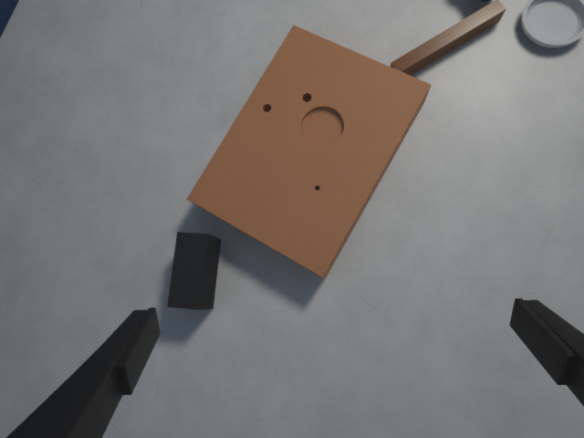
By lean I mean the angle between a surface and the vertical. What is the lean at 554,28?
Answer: 90°.
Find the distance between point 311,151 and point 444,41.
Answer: 0.17 meters.
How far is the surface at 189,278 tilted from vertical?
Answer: 90°.
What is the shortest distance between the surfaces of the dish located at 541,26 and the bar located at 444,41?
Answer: 0.02 meters.
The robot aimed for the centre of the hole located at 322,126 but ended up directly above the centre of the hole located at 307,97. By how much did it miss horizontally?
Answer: 0.03 meters.
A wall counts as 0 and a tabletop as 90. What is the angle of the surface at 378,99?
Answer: 90°.
